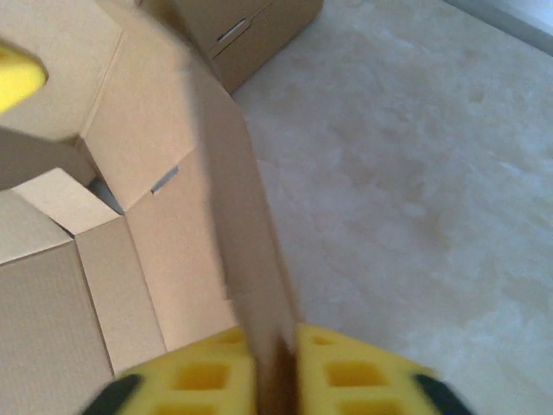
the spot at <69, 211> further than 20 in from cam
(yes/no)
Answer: no
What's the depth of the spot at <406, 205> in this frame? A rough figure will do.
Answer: Close to 28 cm.
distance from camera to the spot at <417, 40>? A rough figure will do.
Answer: 33 cm or so.
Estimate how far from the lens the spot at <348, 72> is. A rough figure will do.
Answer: It's about 32 cm away.
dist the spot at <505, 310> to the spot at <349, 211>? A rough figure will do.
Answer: Close to 14 cm.
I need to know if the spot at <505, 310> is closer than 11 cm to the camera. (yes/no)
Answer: no
